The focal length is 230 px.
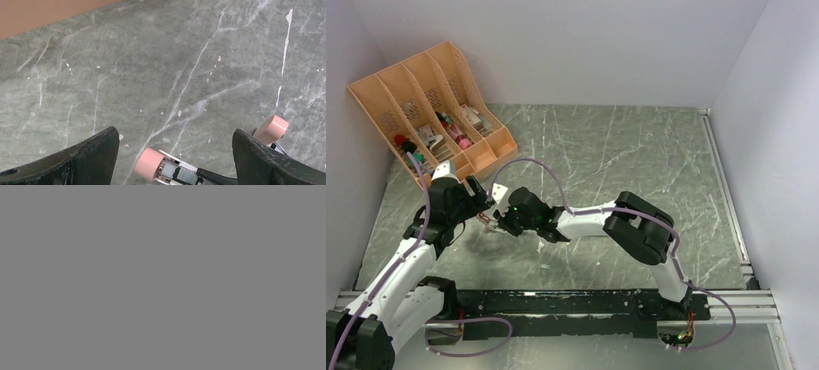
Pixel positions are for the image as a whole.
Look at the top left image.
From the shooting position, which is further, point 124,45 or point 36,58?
point 124,45

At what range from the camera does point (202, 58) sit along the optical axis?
0.26m

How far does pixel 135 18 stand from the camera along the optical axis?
0.24 m

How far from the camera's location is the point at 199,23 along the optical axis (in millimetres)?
265

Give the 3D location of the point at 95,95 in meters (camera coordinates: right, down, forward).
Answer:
(-0.064, 0.004, 0.225)

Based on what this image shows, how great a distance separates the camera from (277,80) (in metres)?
0.30

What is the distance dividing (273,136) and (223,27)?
0.14 m

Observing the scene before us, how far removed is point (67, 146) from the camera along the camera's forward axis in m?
0.21

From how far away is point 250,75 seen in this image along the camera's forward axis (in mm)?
283

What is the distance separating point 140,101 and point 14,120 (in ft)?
0.36

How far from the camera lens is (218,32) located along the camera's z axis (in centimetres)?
27.3

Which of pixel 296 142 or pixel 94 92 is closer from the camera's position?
pixel 94 92

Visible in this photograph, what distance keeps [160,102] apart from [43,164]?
0.535 feet

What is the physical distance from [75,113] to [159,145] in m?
0.09

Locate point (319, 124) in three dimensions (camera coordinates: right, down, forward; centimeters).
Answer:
(23.5, 4.7, 31.7)

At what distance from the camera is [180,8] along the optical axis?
259 millimetres

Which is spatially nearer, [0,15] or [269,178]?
[269,178]
